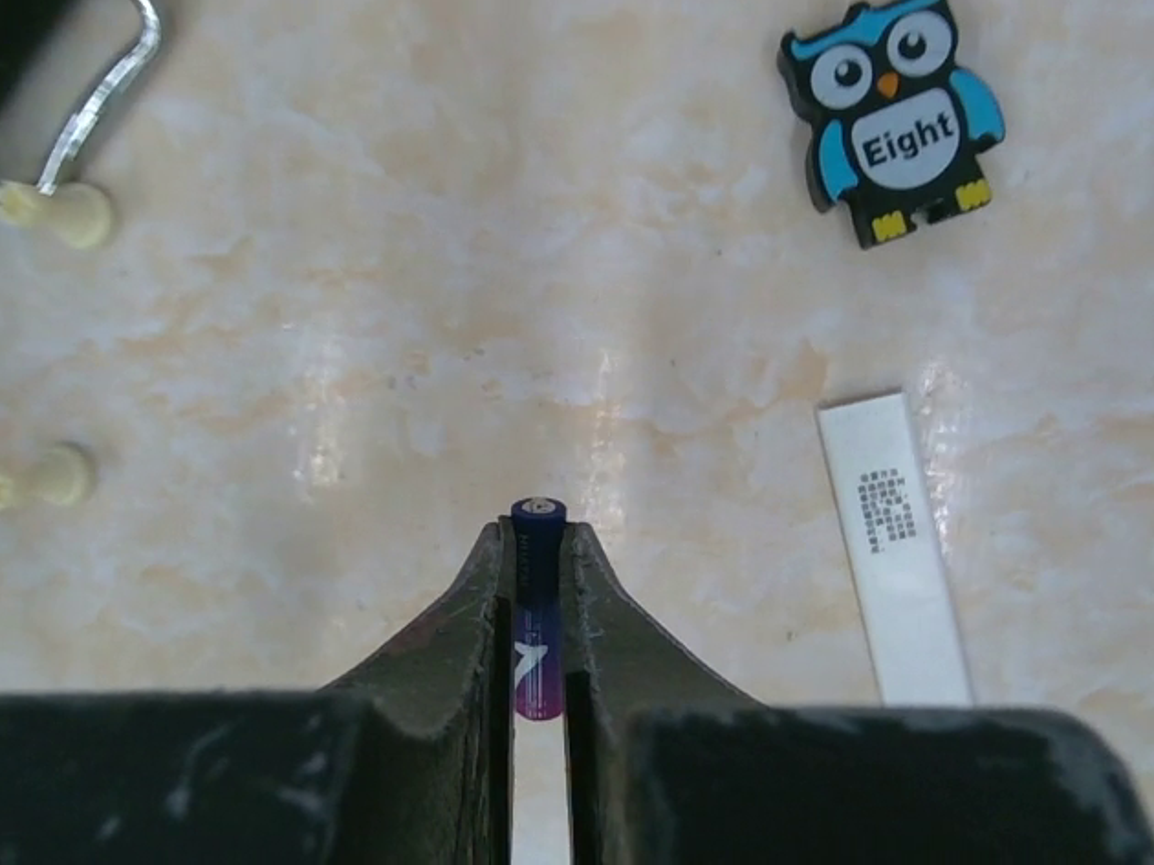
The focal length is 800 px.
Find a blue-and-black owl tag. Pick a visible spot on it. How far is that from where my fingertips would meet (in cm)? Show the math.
Where the fingertips would meet: pixel (543, 540), depth ~ 14.9 cm
Blue-and-black owl tag: pixel (892, 114), depth ~ 23.4 cm
Ahead = object depth - fingertip depth = 23.4 - 14.9 = 8.5 cm
Right of the fingertips ~ 10.2 cm
Down from the fingertips ~ -11.4 cm
Distance = sqrt(ahead**2 + right**2 + down**2) = sqrt(8.5**2 + 10.2**2 + (-11.4)**2) = 17.5 cm
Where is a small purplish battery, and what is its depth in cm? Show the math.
Pixel: (537, 521)
Edges: (539, 497), (539, 721)
Size in pixels = 721 - 497 = 224 px
Actual size ~ 3.8 cm
Depth = focal length * actual size / size in pixels = 800 * 3.8 / 224 = 13.6 cm
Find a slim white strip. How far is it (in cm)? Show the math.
Pixel: (892, 545)
Edges: (850, 565), (939, 545)
Size in pixels = sqrt((939 - 850)**2 + (565 - 545)**2) = 91 px
Actual size ~ 3.0 cm
Depth = focal length * actual size / size in pixels = 800 * 3.0 / 91 = 26.4 cm
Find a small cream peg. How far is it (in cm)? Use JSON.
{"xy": [57, 213], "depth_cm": 28.7}
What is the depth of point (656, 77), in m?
0.262
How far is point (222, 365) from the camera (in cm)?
30.2
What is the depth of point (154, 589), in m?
0.319
